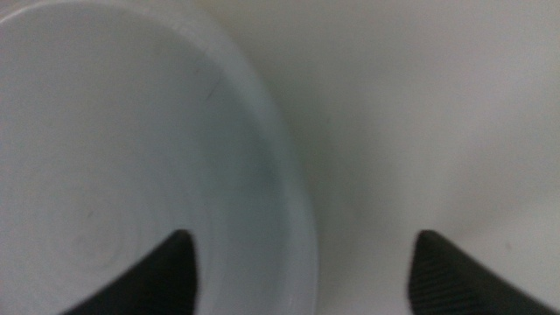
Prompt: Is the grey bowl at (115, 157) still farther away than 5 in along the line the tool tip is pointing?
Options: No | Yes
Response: No

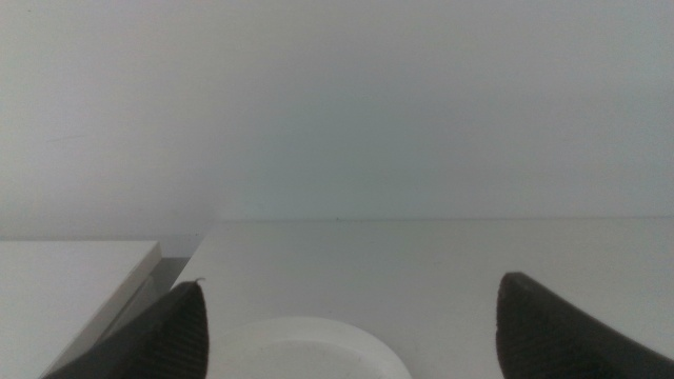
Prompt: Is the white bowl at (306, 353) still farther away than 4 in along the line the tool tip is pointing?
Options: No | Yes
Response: Yes

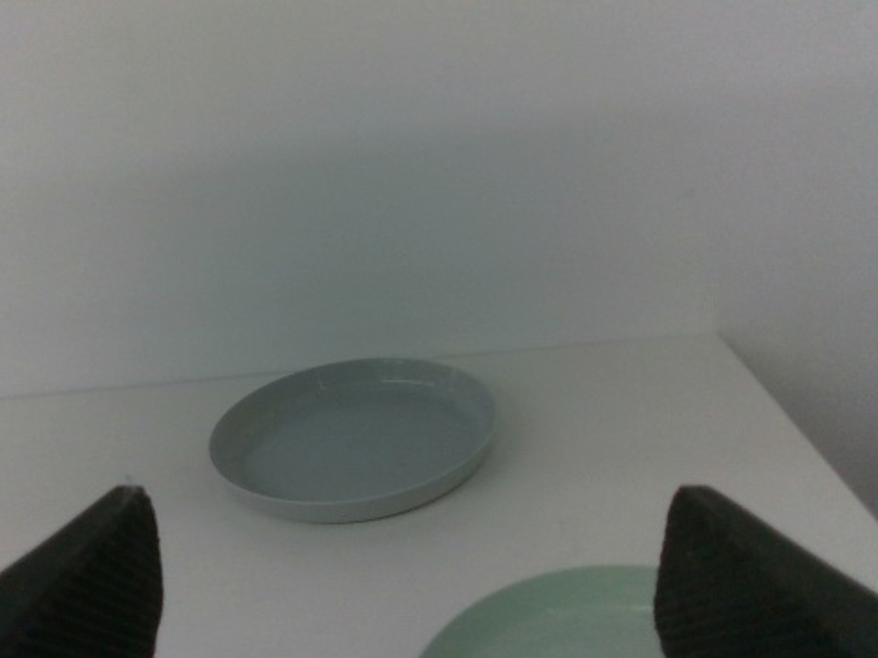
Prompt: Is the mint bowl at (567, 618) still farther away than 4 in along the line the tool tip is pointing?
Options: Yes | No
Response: Yes

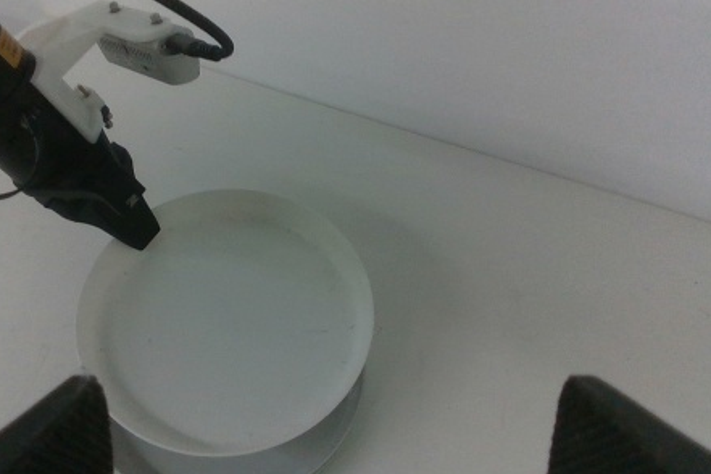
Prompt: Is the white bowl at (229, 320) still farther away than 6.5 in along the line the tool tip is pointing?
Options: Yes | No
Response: Yes

